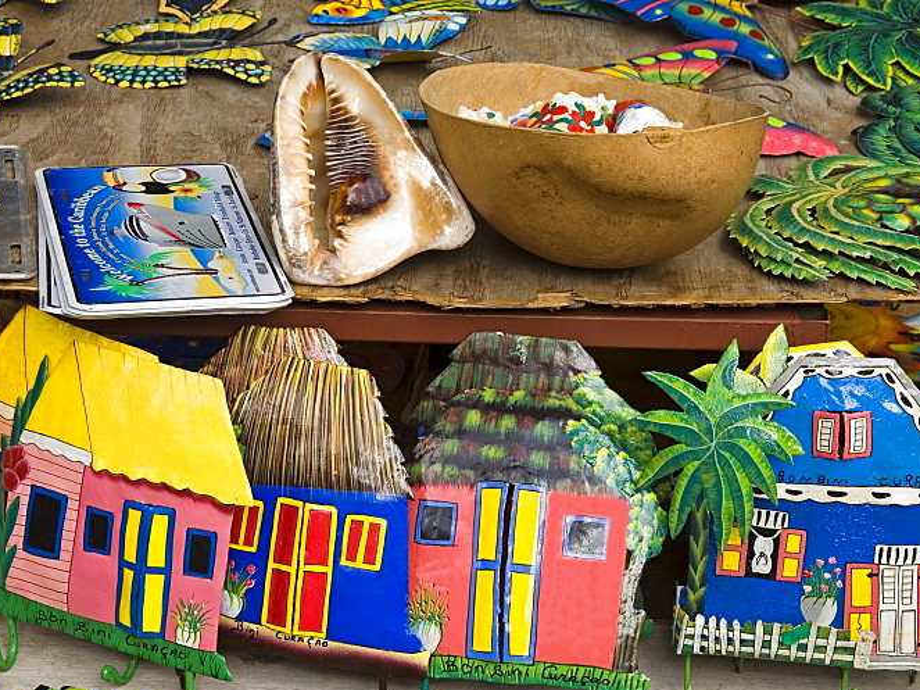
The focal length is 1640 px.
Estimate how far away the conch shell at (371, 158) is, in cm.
238.9
